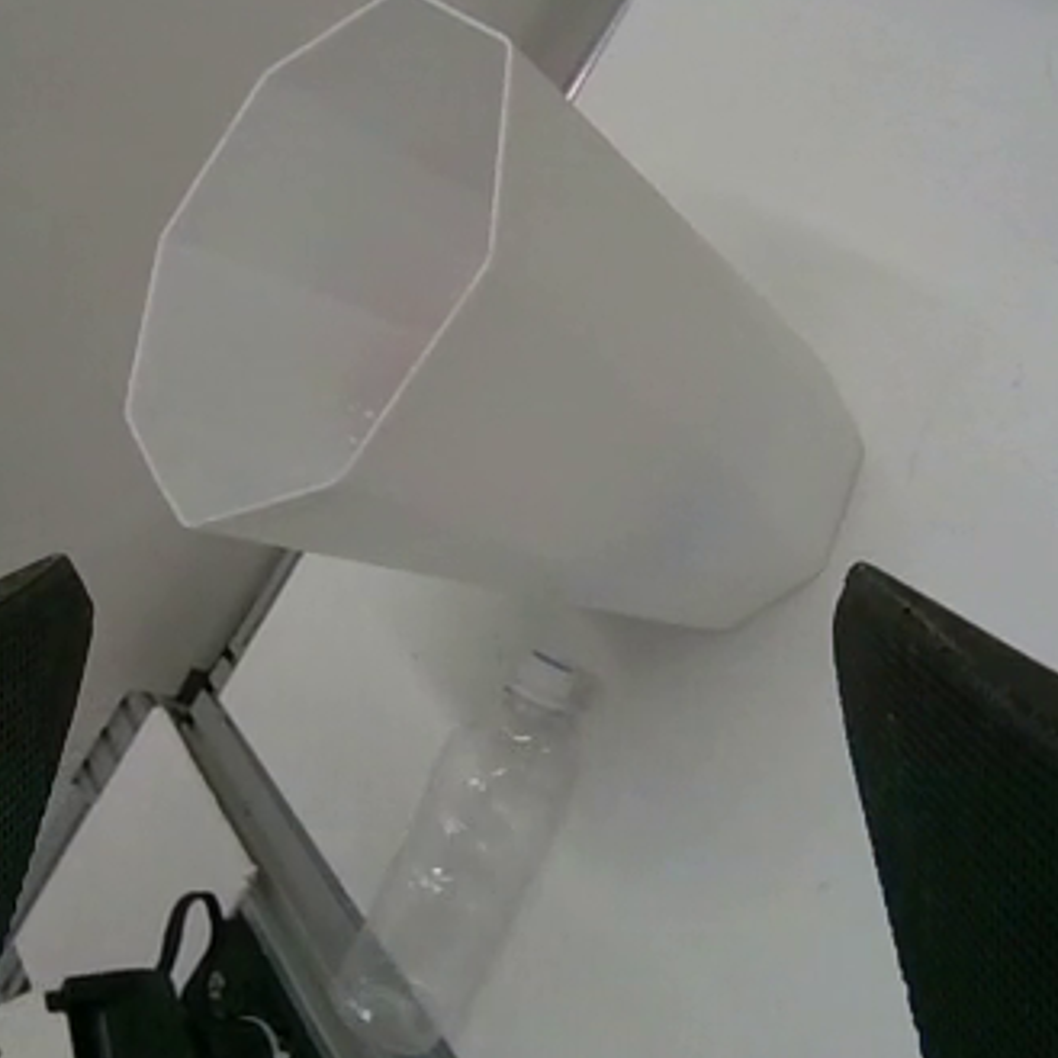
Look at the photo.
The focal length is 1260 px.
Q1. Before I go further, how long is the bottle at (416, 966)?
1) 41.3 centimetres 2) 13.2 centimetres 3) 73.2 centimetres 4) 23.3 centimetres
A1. 4)

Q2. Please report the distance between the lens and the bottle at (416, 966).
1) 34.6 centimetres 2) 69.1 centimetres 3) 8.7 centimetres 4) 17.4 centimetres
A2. 2)

